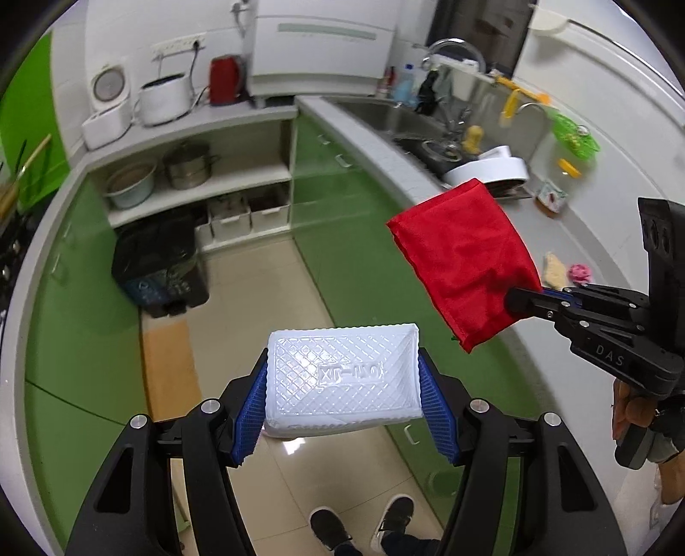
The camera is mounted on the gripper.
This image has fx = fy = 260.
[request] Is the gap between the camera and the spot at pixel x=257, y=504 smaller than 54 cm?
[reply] no
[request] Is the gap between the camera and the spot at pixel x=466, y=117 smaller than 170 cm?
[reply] yes
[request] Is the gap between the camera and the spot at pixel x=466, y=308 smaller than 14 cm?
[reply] no
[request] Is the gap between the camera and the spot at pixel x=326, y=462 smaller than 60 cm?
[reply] no
